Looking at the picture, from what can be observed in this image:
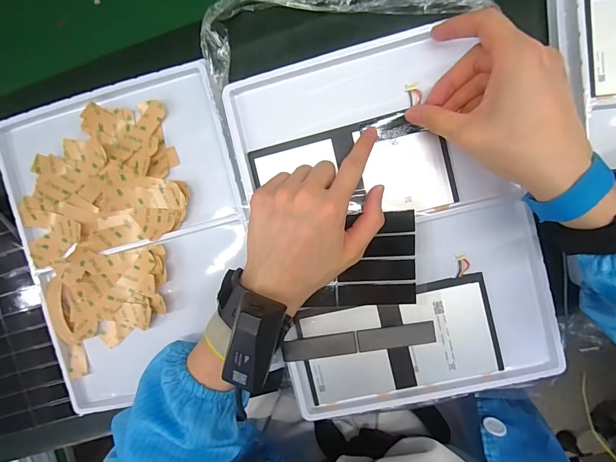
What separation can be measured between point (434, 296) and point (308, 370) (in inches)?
5.33

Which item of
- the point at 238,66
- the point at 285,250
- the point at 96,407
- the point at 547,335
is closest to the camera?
the point at 285,250

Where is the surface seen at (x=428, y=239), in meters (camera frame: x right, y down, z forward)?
(0.107, 0.007, 0.310)

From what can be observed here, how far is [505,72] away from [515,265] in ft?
0.550

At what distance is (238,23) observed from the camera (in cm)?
34.7

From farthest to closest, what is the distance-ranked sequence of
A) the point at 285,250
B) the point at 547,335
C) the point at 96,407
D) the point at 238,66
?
the point at 96,407, the point at 238,66, the point at 547,335, the point at 285,250

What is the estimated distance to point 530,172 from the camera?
0.766 feet

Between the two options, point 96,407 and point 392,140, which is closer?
point 392,140

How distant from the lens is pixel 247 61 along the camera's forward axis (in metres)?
0.349

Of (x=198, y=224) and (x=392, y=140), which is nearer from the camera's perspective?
(x=392, y=140)

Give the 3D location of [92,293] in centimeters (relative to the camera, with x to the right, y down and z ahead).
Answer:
(-22.0, 6.4, 35.9)

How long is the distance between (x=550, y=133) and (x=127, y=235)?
0.372 m

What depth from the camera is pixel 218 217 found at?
360 mm

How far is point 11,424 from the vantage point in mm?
424

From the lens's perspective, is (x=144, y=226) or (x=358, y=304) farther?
(x=144, y=226)

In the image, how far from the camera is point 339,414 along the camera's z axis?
1.080ft

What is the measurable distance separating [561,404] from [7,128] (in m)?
1.431

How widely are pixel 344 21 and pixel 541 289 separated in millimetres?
307

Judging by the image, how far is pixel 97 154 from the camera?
1.152 ft

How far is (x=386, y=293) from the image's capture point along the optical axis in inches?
12.66

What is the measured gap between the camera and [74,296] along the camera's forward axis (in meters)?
0.360

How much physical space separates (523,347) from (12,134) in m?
0.541

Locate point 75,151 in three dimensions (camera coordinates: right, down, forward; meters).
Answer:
(-0.236, -0.081, 0.355)
